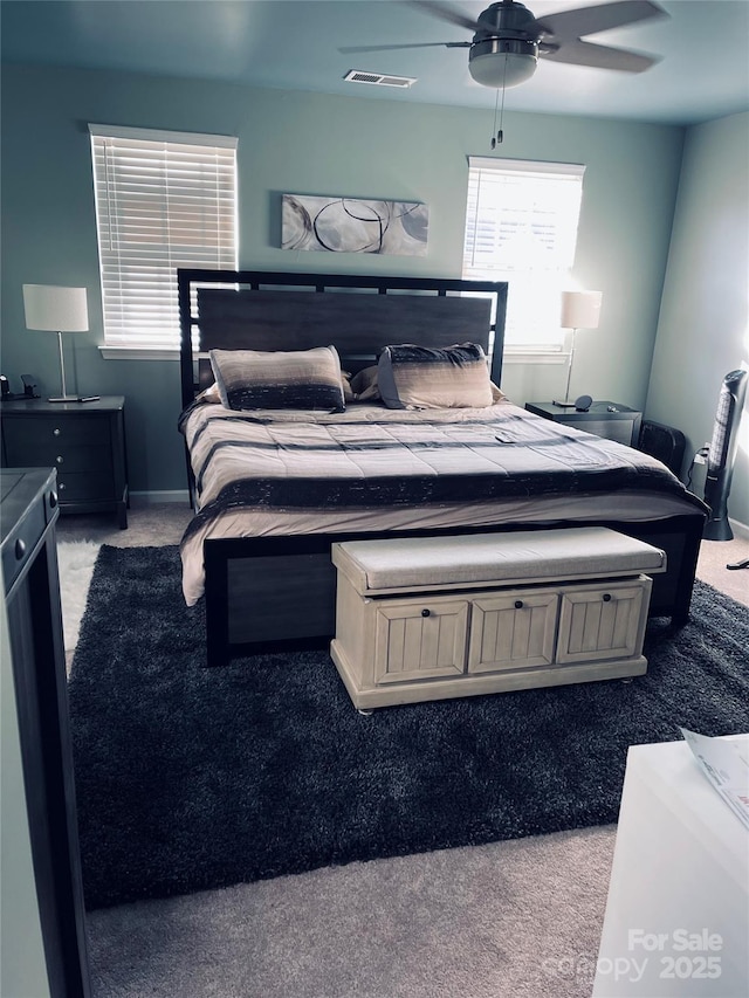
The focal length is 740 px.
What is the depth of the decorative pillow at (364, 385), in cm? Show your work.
Edge pixels: (370, 366), (370, 401)
Actual size ≈ 20.8 cm
Size in pixels = 401 − 366 = 35 px
Depth = focal length × actual size / size in pixels = 740 × 20.8 / 35 = 439.8 cm
